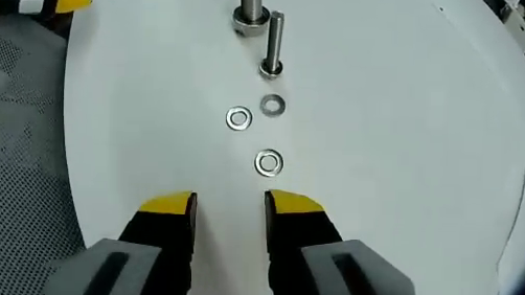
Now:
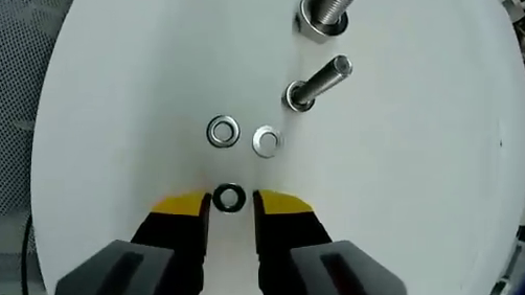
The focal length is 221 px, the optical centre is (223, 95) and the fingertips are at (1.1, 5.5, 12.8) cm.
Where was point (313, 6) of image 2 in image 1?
[242, 15]
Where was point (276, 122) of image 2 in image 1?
[267, 92]
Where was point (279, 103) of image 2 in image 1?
[260, 79]
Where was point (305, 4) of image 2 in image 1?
[237, 17]
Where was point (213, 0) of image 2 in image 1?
[174, 49]
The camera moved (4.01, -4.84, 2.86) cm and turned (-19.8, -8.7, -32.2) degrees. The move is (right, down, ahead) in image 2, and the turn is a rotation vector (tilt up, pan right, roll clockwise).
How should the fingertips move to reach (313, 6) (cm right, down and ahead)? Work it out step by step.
In image 1: (242, 15)
Lens distortion: too large to triangulate
Estimated depth ~ 13.3 cm
Right of the camera ~ 6.1 cm
Down from the camera ~ -6.0 cm
From the fingertips = (right, down, depth) - fingertips = (6.1, -6.0, 13.3) - (1.1, 5.5, 12.8) = (5.0, -11.5, 0.5) cm
Between the fingers? no
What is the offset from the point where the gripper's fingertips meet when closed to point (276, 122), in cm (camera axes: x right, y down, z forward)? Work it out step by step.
In image 1: (267, 92)
Lens distortion: small
Corrected for the turn = (267, 92) rotated by (19.8, 8.7, 32.2) degrees = (321, 51)
Shift in y = 51 - 122 = -71 px
Pixels from centre = 51 - 95 = -44 px
Depth = (focal length * move down - pixels from centre * move ahead) / shift = (221 * (-4.84) - (-44) * 2.86) / (-71) = (-1069.64 - (-125.84)) / (-71) = -943.8 / (-71) = 13.3 cm
Right of the camera = (x - centre x) * depth / focal length = (276 - 223) * 13.3 / 221 = 3.2 cm
Down from the camera = (y - centre y) * depth / focal length = (122 - 95) * 13.3 / 221 = 1.6 cm
From the fingertips = (right, down, depth) - fingertips = (3.2, 1.6, 13.3) - (1.1, 5.5, 12.8) = (2.1, -3.9, 0.5) cm
Between the fingers? no
